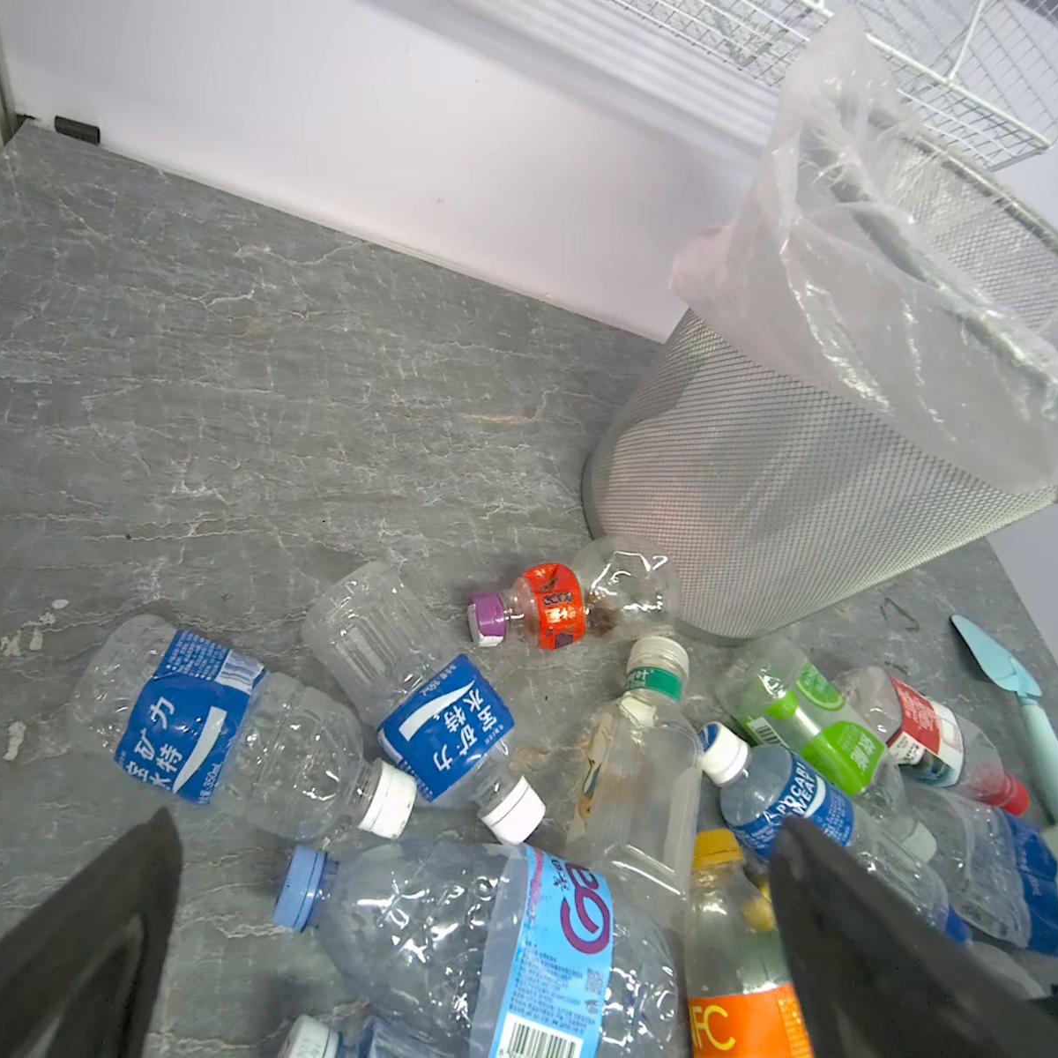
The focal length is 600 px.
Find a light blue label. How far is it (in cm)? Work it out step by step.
Position in the image: (191, 703)
Opposite edges: (139, 695), (234, 735)
Apparent size = sqrt((234 - 139)^2 + (735 - 695)^2) = 103 px
Real size ≈ 4.6 cm
Depth = focal length * real size / apparent size = 600 * 4.6 / 103 = 26.8 cm
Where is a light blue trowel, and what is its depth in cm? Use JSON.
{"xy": [1055, 777], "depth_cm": 52.6}
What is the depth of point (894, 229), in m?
0.263
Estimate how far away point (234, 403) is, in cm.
44.4
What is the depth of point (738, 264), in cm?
31.4
